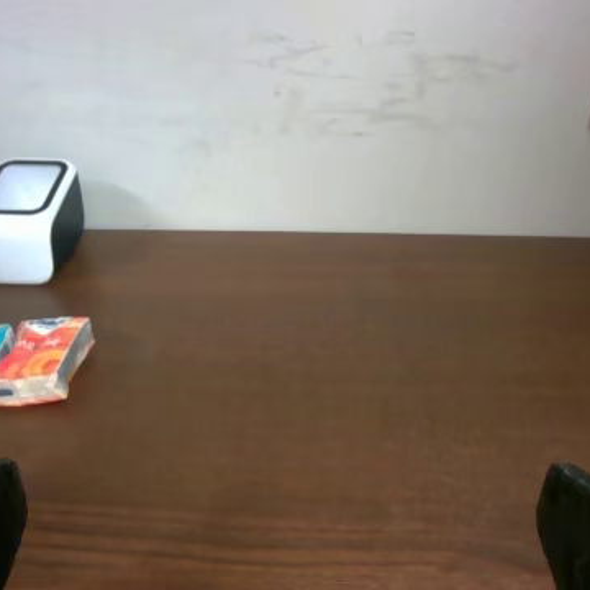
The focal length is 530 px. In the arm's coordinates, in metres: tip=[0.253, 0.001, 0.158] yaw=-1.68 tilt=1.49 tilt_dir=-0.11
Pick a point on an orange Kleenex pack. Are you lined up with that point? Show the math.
Orange Kleenex pack: at (27, 379)
Where the gripper would land if lowered vertically: below the image
Offset right in the image ~ -0.166 m
Offset up in the image ~ 0.209 m
Image right, in the arm's axes = (cos(yaw), sin(yaw)) = (cos(-1.68), sin(-1.68)) = (-0.109, -0.994)
Image up, in the arm's axes = (-sin(yaw), cos(yaw)) = (0.994, -0.109)
Move = offset right * image right + offset up * image up = -0.166 * (-0.109, -0.994) + 0.209 * (0.994, -0.109) = (0.226, 0.142) m
Target = tip + move = (0.253, 0.001) + (0.226, 0.142) = (0.479, 0.143) m
Distance to move = sqrt(0.226**2 + 0.142**2) = 0.267 m
Lined up (within 0.02 m)? 0.267 >= 0.02, so no
